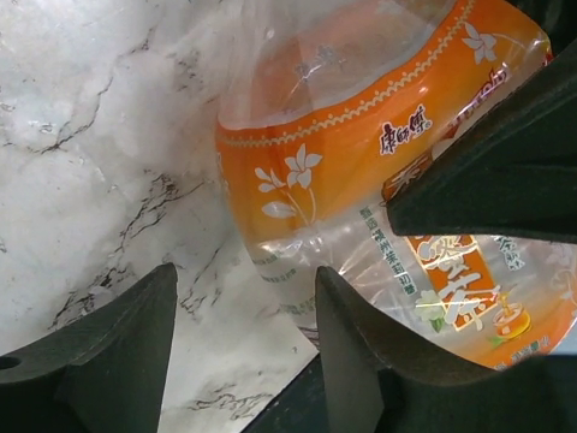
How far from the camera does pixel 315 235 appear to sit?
137 millimetres

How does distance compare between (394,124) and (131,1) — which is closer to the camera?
(394,124)

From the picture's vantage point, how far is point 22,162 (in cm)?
14.2

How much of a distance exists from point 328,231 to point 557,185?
0.198ft

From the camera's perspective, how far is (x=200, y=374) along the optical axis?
0.636 feet

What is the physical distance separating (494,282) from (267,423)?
0.125 metres

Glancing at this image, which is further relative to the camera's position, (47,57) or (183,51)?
(183,51)

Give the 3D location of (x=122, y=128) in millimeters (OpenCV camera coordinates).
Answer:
(-56, -30, 156)

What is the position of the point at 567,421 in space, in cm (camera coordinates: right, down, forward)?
(1.9, 1.4, 3.2)

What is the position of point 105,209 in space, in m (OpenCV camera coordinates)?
(-0.063, -0.002, 0.159)

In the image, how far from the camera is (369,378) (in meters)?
0.072

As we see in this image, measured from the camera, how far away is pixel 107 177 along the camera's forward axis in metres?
0.157

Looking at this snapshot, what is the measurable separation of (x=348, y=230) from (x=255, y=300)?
0.253 ft

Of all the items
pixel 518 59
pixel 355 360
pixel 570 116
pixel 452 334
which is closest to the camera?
pixel 355 360

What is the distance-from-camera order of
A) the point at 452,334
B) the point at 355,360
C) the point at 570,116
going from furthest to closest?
the point at 452,334 → the point at 570,116 → the point at 355,360

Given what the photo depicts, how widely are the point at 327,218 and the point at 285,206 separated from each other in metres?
0.013

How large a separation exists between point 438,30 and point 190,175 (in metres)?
0.095

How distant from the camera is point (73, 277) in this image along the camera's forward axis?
0.158 metres

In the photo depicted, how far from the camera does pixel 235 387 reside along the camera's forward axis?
0.205 meters

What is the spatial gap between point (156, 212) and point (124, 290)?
1.21 inches

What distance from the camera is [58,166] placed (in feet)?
0.484

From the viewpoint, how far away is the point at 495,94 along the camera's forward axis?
0.428ft
